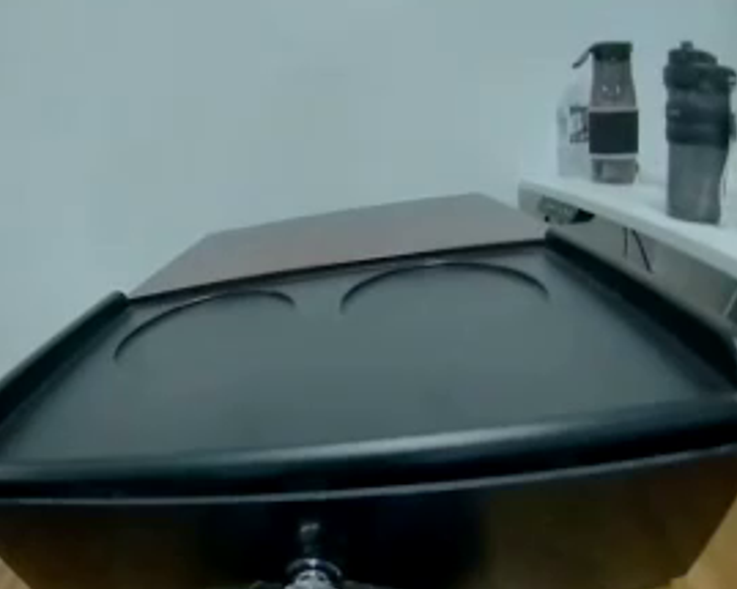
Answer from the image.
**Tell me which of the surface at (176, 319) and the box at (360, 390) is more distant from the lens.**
surface at (176, 319)

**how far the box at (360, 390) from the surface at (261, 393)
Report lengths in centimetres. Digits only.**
3

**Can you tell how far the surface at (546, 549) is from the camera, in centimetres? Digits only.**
10

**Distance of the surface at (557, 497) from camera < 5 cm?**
Nope.

